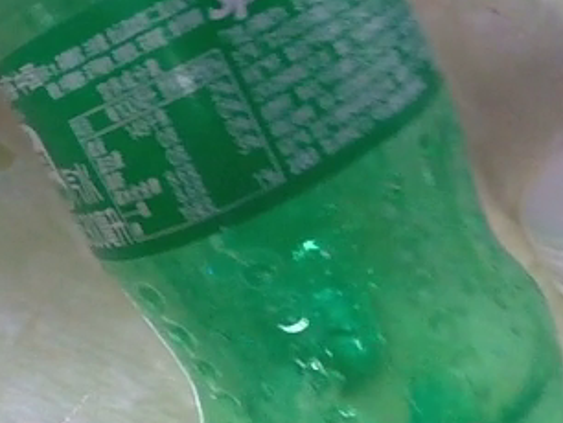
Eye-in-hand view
range to the surface at [473, 400] ... 0.108 m.
distance from the surface at [52, 120] to the green Sprite bottle at [262, 201] ... 0.029 m.
the surface at [52, 120] distance to camera ... 0.093 m.
closer to camera (the surface at [59, 377] vs the green Sprite bottle at [262, 201]) ... The green Sprite bottle at [262, 201].
the surface at [528, 91] vs the surface at [43, 219] nearer camera ... The surface at [43, 219].
camera range to the surface at [273, 263] ... 0.095 m.
the surface at [4, 181] to the surface at [43, 219] straight line ... 0.010 m.
camera range to the surface at [4, 181] ... 0.132 m.
